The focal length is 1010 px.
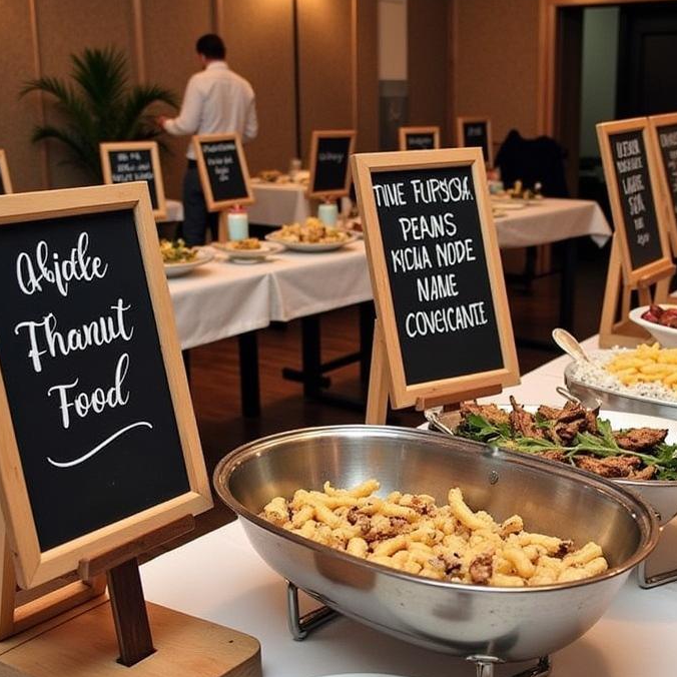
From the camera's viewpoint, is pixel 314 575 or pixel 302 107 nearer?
pixel 314 575

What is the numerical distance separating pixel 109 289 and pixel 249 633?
0.40 meters

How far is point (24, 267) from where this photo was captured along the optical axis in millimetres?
935

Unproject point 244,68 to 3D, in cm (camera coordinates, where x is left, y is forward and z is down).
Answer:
(65, 714, -188)

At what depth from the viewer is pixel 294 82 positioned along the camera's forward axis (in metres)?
7.52

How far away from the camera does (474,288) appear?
165cm

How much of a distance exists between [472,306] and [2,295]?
0.89 m

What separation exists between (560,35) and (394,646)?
782 centimetres

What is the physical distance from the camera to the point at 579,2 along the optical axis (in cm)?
790

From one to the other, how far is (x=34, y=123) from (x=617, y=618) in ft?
18.0

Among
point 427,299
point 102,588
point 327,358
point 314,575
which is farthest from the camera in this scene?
point 327,358

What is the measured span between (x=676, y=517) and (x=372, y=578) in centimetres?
64

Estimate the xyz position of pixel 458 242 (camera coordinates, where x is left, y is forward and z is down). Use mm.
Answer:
(-196, 1644, -156)

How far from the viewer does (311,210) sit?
20.2 feet

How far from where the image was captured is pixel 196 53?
22.2ft

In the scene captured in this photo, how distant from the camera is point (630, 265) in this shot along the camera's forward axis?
8.06 ft

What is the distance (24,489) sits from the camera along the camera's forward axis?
903 mm

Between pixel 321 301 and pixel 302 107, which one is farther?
pixel 302 107

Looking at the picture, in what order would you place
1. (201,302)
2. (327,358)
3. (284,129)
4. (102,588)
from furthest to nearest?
(284,129), (327,358), (201,302), (102,588)

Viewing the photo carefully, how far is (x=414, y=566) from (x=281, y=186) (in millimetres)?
5486

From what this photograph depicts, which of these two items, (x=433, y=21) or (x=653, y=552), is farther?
(x=433, y=21)

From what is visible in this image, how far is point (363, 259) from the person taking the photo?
13.0 feet

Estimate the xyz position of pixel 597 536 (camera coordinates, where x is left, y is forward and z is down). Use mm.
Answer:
(-271, 1036, 207)
